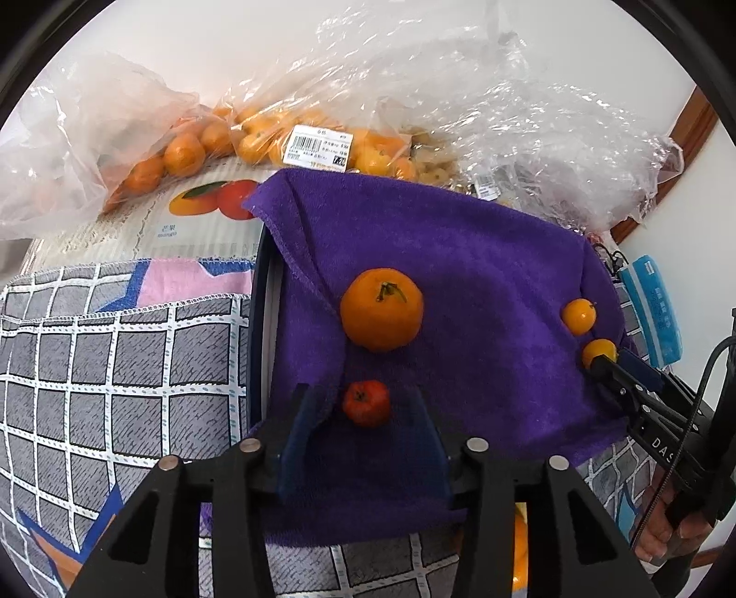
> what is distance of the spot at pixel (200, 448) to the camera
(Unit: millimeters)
Estimated at 109 mm.
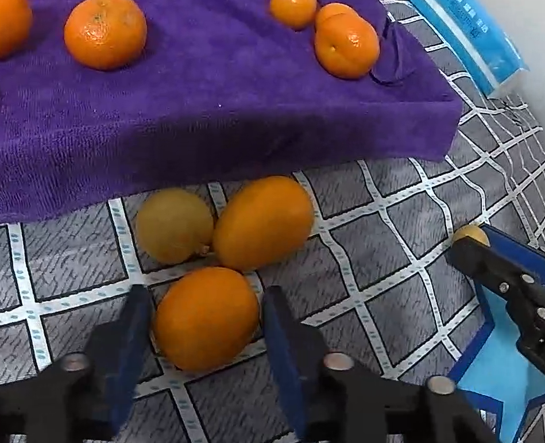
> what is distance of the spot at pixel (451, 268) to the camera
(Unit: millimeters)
Estimated at 180 mm.
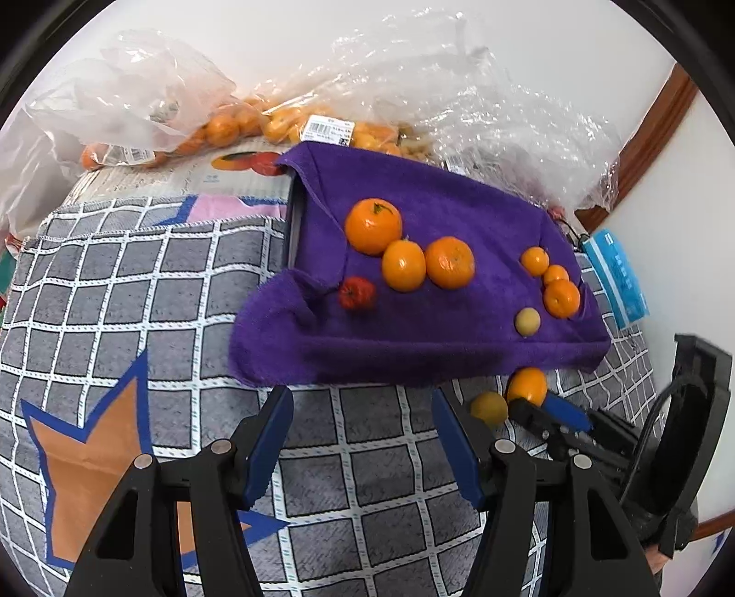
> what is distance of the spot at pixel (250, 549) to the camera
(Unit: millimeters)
Estimated at 98 mm.
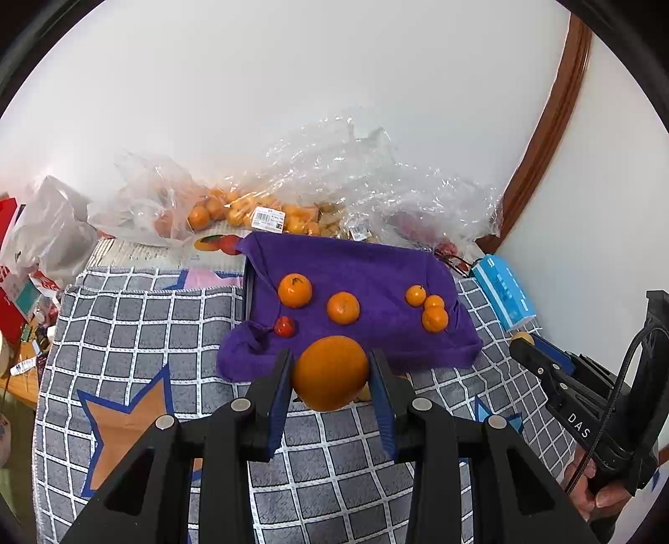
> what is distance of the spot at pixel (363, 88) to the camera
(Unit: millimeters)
Estimated at 350 mm.
